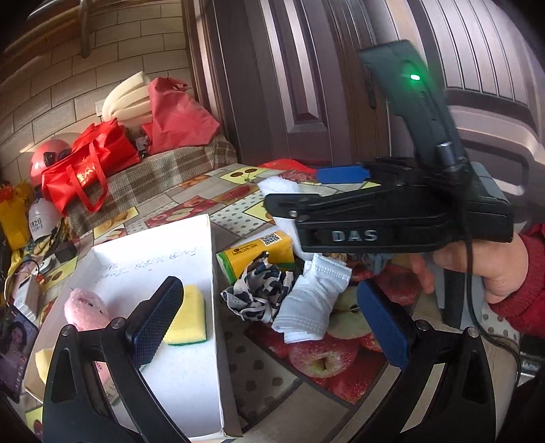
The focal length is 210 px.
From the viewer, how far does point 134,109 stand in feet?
1.993

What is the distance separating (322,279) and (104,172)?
736 mm

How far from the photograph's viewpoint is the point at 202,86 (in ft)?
2.650

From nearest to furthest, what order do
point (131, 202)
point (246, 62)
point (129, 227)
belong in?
point (129, 227), point (131, 202), point (246, 62)

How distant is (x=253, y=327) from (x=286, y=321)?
0.050 meters

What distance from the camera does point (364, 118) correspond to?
45.5cm

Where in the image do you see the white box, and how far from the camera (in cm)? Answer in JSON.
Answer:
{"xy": [191, 375], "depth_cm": 13.1}

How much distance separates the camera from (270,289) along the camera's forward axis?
175 millimetres

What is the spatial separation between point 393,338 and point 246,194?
0.432 metres

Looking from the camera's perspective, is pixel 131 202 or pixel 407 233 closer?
pixel 407 233

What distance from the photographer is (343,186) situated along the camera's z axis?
0.415 m

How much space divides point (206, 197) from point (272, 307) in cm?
39.9

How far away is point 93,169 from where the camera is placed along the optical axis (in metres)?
0.496

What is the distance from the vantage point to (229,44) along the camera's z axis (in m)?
0.654

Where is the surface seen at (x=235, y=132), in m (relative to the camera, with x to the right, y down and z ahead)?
(-0.147, -0.386, 0.828)

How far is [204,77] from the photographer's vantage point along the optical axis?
2.526 feet

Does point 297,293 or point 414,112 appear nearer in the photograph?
point 414,112

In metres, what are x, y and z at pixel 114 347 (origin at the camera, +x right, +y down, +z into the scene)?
(-0.054, 0.044, 0.048)
